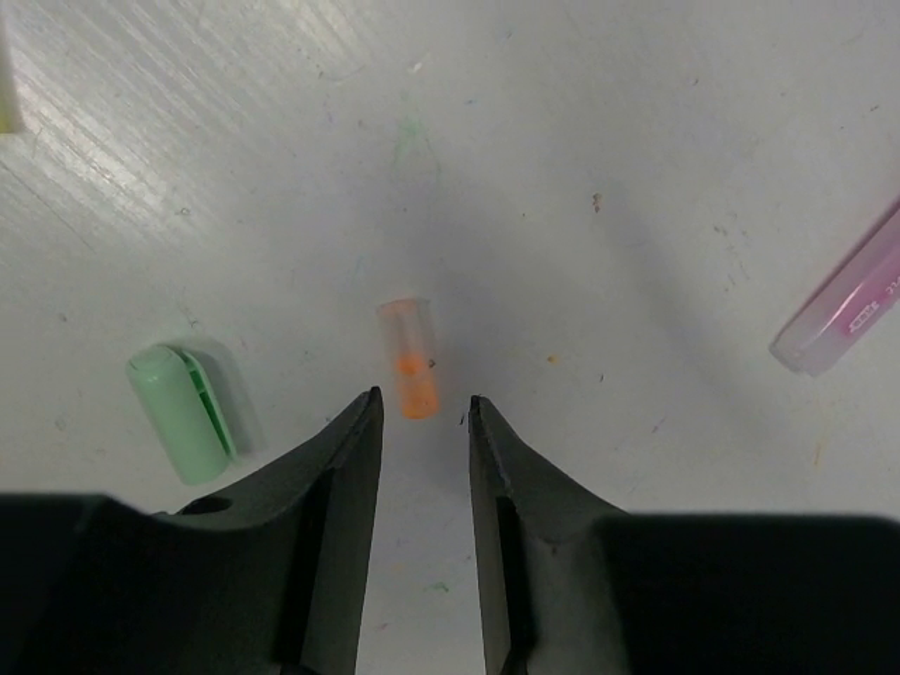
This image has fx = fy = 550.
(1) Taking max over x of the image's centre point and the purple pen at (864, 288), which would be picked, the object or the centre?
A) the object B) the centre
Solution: A)
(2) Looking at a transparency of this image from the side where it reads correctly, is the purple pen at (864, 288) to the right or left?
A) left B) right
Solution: B)
